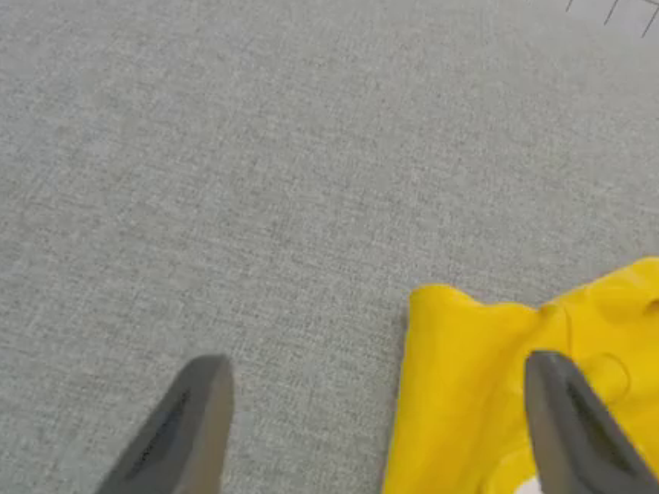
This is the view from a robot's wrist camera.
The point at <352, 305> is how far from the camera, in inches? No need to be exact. 8 in.
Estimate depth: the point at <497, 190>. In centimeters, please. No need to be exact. 25 cm.
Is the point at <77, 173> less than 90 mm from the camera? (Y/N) N.
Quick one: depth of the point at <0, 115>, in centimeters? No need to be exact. 23 cm.
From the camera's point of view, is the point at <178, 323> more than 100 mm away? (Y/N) Y.
